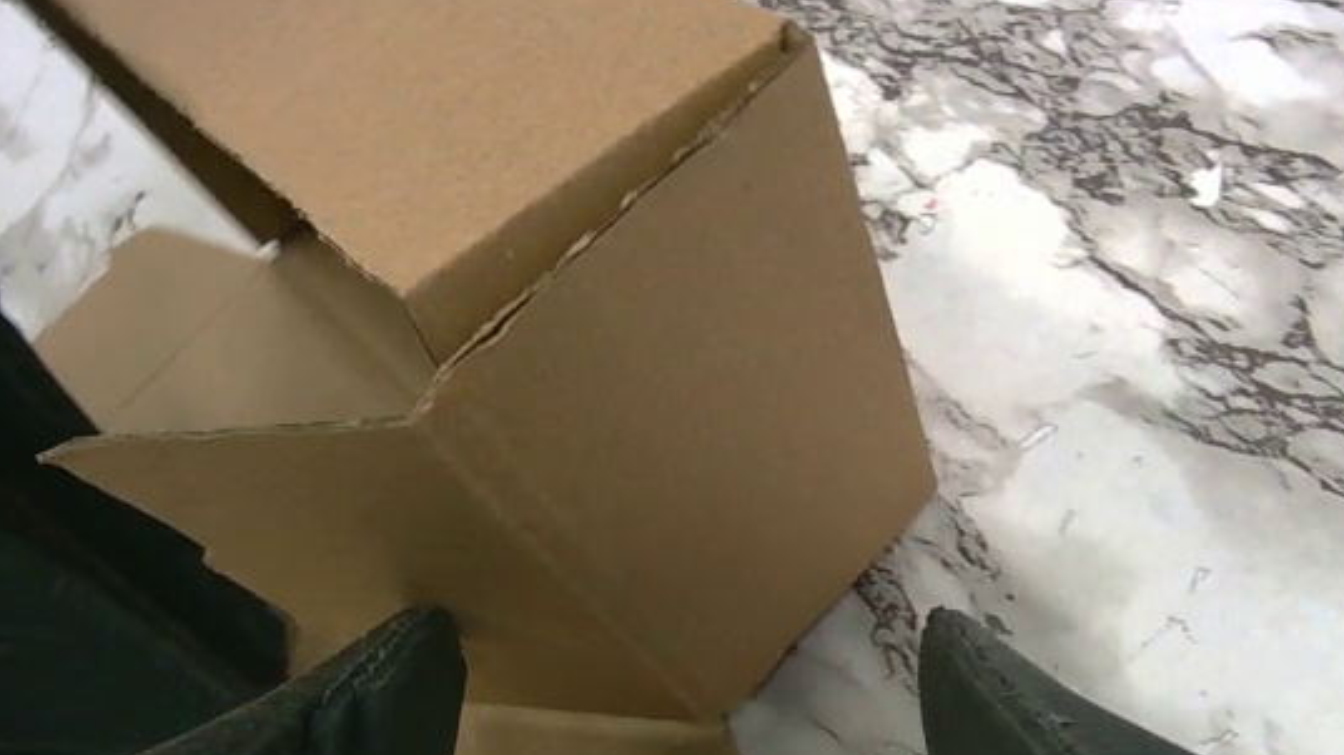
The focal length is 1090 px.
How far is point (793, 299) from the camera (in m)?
0.126
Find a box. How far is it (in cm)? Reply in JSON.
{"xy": [535, 412], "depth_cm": 10.8}
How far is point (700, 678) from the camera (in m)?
0.163
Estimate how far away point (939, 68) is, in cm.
22.7
